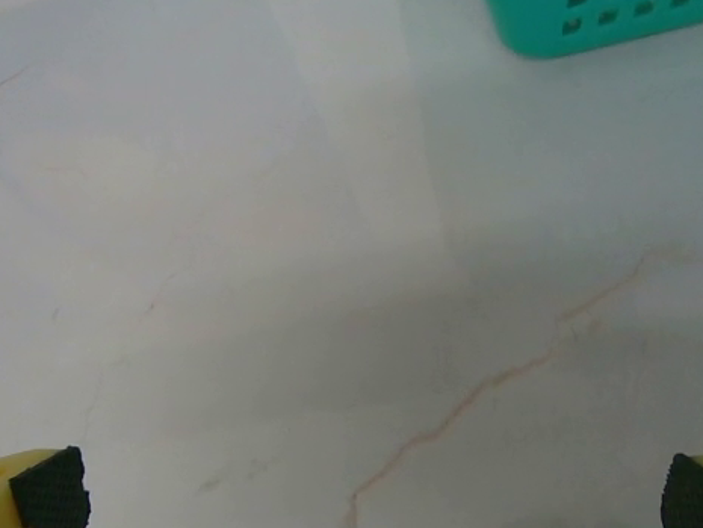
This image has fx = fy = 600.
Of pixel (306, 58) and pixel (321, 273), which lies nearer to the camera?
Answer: pixel (321, 273)
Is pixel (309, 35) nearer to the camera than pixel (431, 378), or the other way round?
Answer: pixel (431, 378)
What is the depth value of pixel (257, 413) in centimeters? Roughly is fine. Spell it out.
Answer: seventeen centimetres
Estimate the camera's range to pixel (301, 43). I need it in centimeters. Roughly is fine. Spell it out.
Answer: twenty-three centimetres
